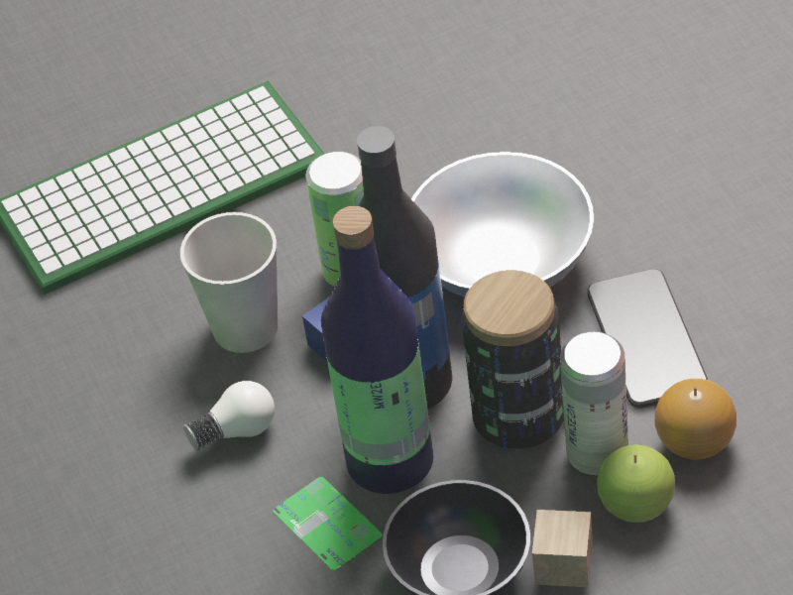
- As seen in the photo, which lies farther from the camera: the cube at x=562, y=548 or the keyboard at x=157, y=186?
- The keyboard
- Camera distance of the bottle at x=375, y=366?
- Approx. 1.95 m
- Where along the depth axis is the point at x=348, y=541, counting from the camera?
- Approx. 2.04 m
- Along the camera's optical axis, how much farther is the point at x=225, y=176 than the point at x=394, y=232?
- Approx. 0.34 m
